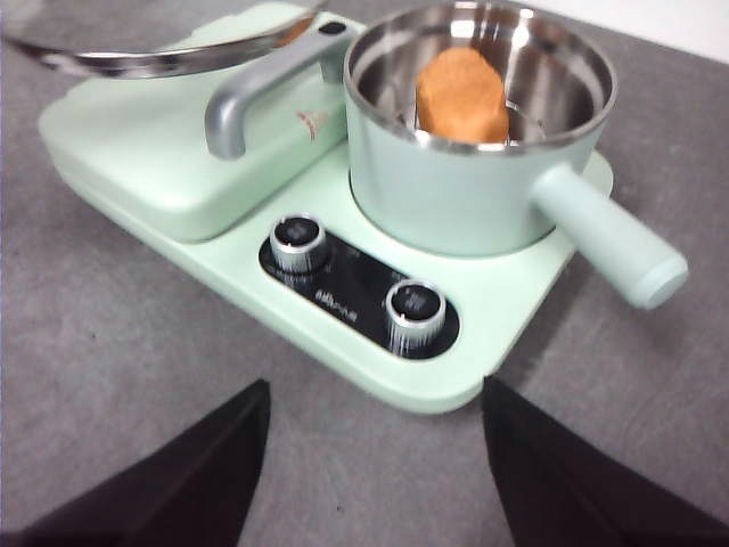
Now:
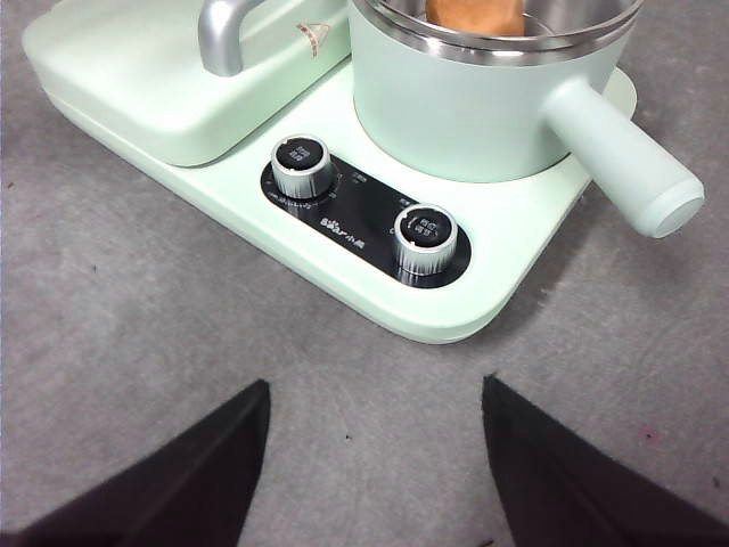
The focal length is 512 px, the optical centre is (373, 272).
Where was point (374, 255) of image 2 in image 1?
[366, 328]
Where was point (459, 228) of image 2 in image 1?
[448, 303]
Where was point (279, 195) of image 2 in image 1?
[276, 269]
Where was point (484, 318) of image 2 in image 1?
[474, 389]
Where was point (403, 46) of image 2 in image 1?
[396, 139]
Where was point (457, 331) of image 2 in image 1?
[447, 402]
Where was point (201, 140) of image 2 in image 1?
[202, 217]
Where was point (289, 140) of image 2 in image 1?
[287, 219]
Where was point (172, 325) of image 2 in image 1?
[167, 394]
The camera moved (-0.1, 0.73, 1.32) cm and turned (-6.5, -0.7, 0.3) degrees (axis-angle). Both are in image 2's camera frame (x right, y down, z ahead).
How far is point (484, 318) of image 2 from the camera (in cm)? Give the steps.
Match in image 1: (474, 389)
Lens distortion: small
Corrected for the turn = (474, 389) rotated by (6.5, 0.7, -0.3) degrees = (479, 329)
Parallax in y = 329 - 318 = 11 px
Pixels from centre = 329 - 272 = 57 px
Depth = (focal length · move down - pixels from centre · move ahead) / parallax = (512 · 0.73 - 57 · 1.32) / 11 = (373.76 - 75.24) / 11 = 298.52 / 11 = 27.1 cm
